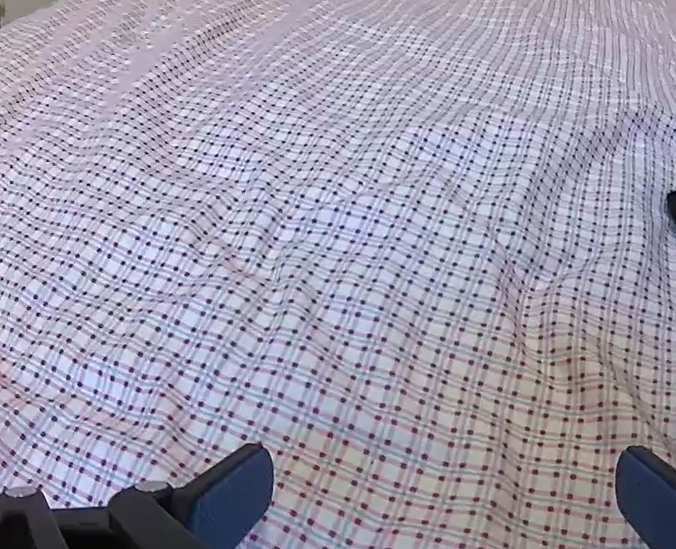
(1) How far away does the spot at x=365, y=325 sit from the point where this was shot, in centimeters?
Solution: 23.1 centimeters
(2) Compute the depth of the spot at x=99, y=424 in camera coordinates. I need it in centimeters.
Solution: 19.6 centimeters
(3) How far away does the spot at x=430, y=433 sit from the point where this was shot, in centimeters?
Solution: 19.6 centimeters
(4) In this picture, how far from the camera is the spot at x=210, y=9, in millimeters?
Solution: 486 millimeters
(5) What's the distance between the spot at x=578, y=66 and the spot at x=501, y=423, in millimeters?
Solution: 334 millimeters
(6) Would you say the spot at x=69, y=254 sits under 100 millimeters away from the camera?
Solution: No
